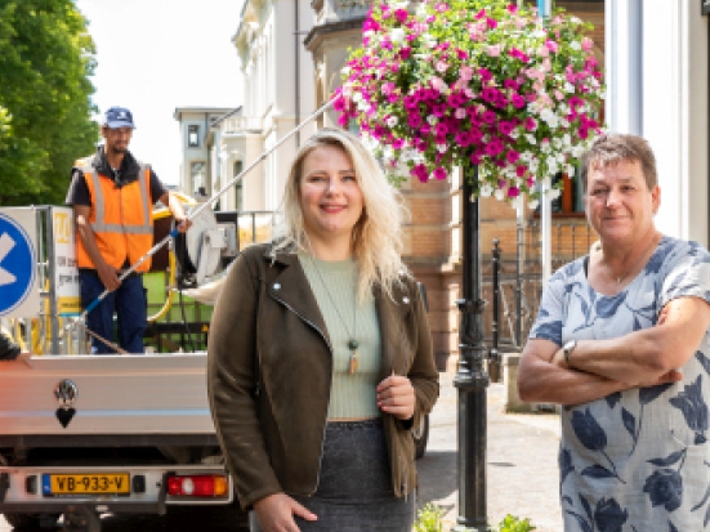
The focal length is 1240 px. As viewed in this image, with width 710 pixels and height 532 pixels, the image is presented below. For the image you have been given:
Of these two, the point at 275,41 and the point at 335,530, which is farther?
the point at 275,41

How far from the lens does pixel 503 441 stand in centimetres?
1306

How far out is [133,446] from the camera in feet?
23.9

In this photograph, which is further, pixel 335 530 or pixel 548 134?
pixel 548 134

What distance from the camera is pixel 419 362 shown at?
131 inches

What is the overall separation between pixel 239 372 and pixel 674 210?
7803 mm

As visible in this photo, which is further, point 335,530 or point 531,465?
point 531,465

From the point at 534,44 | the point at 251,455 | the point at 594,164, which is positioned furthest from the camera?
the point at 534,44

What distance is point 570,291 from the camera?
360 cm

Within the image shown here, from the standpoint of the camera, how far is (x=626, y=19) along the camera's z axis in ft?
36.8

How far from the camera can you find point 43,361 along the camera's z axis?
7314 mm

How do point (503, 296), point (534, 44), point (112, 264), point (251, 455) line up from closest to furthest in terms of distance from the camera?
point (251, 455) < point (534, 44) < point (112, 264) < point (503, 296)

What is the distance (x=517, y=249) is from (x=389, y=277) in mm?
18208

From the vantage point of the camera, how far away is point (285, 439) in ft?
9.74

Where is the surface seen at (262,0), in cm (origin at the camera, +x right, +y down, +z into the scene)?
(-423, -1210, 5654)

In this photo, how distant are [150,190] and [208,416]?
5.50 ft

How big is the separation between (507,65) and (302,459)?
13.1 ft

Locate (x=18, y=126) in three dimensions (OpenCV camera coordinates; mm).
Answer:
(-10197, -4220, 37703)

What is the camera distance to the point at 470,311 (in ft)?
24.2

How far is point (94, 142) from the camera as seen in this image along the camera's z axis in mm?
45978

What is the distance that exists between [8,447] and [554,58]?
13.2ft

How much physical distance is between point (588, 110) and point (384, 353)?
4.02 meters

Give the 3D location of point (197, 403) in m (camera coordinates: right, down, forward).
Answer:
(-0.90, 0.79, 7.11)
